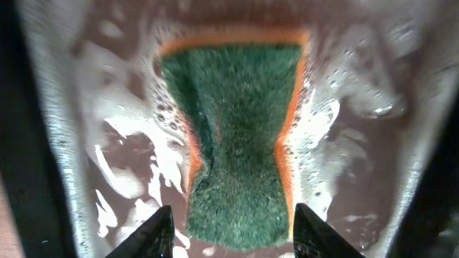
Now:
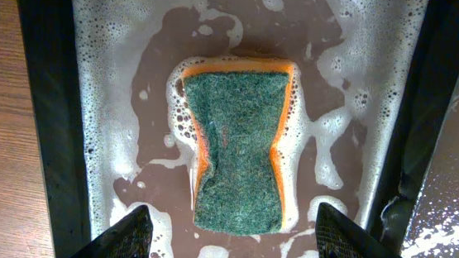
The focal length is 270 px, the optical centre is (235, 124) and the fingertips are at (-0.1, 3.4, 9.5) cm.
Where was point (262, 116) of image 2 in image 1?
[265, 104]
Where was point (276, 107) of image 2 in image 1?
[284, 91]
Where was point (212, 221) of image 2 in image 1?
[205, 230]
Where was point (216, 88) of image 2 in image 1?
[203, 67]
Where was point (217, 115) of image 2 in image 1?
[208, 103]
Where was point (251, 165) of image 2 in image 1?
[252, 166]
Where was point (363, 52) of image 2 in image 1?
[416, 9]
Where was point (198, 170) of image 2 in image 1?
[190, 169]
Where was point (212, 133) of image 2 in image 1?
[203, 125]
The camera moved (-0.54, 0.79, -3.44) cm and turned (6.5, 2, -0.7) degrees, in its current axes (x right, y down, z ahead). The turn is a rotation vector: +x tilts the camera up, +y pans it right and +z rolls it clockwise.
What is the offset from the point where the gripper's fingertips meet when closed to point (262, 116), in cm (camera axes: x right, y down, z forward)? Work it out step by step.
Match in image 1: (265, 104)
Lens distortion: small
Corrected for the turn = (265, 104) rotated by (-6.5, -2, 0.7) degrees = (255, 135)
Shift in y = 135 - 116 = 19 px
Pixels from centre = 135 - 124 = 11 px
Depth = (focal length · move down - pixels from centre · move ahead) / shift = (270 · 0.79 - 11 · (-3.44)) / 19 = (213.3 - (-37.84)) / 19 = 251.14 / 19 = 13.2 cm
Right of the camera = (x - centre x) · depth / focal length = (262 - 235) · 13.2 / 270 = 1.3 cm
Down from the camera = (y - centre y) · depth / focal length = (116 - 124) · 13.2 / 270 = -0.4 cm
Offset = (right, down, depth) - fingertips = (1.3, -0.4, 13.2) - (-0.1, 3.4, 9.5) = (1.4, -3.8, 3.7) cm
Would the fingertips close on that exact spot? no
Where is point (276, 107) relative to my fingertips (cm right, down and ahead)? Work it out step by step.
Match in image 1: (284, 91)
Lens distortion: small
Corrected for the turn = (284, 91) rotated by (-6.5, -2, 0.7) degrees = (274, 122)
Shift in y = 122 - 107 = 15 px
Pixels from centre = 122 - 124 = -2 px
Depth = (focal length · move down - pixels from centre · move ahead) / shift = (270 · 0.79 - (-2) · (-3.44)) / 15 = (213.3 - 6.88) / 15 = 206.42 / 15 = 13.8 cm
Right of the camera = (x - centre x) · depth / focal length = (276 - 235) · 13.8 / 270 = 2.1 cm
Down from the camera = (y - centre y) · depth / focal length = (107 - 124) · 13.8 / 270 = -0.9 cm
Offset = (right, down, depth) - fingertips = (2.1, -0.9, 13.8) - (-0.1, 3.4, 9.5) = (2.2, -4.3, 4.3) cm
Would the fingertips close on that exact spot? no
